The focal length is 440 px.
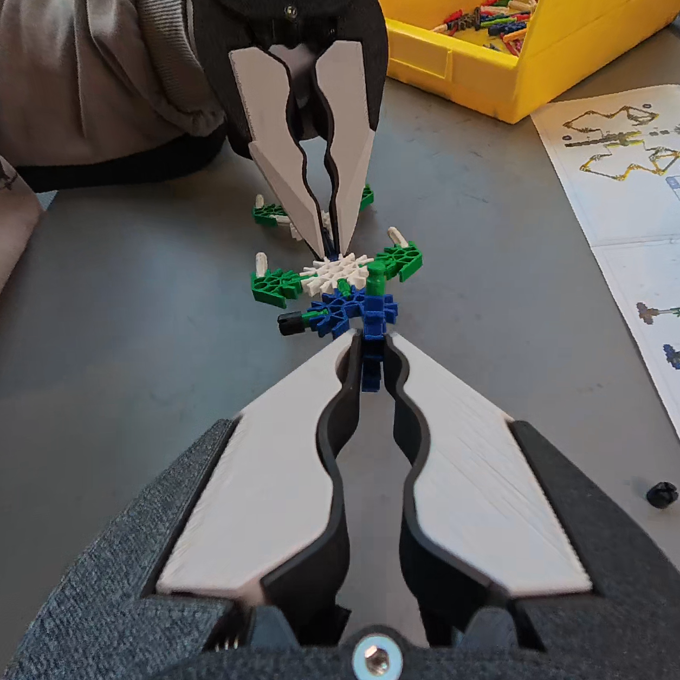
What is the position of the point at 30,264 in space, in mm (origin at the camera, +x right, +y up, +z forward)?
(-218, 50, 344)

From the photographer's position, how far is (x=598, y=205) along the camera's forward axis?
294 mm

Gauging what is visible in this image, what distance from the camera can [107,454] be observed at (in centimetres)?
22.9

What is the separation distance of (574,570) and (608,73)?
493 mm

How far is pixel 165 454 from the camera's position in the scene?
223mm

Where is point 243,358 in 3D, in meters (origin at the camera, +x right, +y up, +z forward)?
(-0.053, -0.013, 0.256)

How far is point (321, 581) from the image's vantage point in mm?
68

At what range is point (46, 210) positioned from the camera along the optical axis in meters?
0.387

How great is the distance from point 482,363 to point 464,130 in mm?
242

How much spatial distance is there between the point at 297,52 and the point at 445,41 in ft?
0.584

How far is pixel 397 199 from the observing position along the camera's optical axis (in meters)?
0.331

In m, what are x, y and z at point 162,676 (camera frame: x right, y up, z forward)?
(-0.020, -0.039, 0.049)

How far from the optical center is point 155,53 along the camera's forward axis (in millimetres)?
320

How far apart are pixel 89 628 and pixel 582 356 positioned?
0.232 meters

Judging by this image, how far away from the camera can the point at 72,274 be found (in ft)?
1.077

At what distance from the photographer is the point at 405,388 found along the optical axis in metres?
0.105
